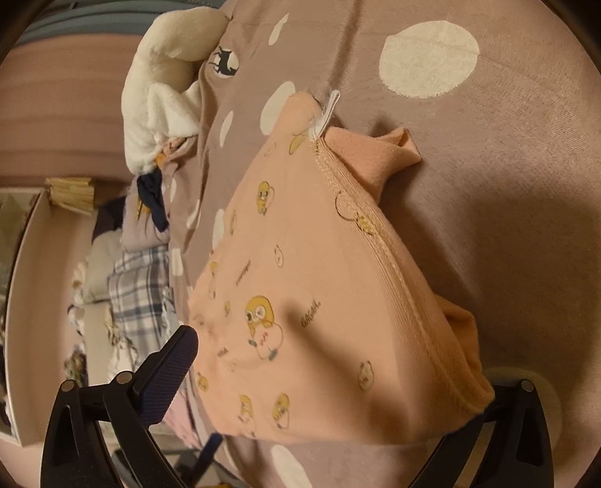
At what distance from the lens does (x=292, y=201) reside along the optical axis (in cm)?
12.3

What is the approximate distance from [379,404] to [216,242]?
0.968 feet

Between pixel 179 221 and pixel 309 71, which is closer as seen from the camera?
pixel 309 71

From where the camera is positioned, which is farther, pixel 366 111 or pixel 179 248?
pixel 179 248

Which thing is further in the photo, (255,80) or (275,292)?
(255,80)

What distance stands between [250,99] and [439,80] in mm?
266

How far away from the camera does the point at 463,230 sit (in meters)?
0.074

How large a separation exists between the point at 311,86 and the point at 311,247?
5.54 inches

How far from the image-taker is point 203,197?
416 mm

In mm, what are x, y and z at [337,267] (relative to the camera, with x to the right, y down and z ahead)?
(15, 10, 98)

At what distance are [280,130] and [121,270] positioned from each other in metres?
1.011

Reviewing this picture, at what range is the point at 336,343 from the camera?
98 millimetres

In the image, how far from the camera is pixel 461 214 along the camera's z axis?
0.074m

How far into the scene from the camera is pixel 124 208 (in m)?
1.008

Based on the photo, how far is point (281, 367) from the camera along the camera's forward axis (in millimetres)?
127

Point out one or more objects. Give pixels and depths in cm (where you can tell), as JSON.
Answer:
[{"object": "garment", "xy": [317, 284], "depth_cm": 11.0}, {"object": "white label", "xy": [329, 110]}]

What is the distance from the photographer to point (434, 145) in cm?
8.4

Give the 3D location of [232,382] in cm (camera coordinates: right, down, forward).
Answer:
(-6.5, 13.1, 19.2)
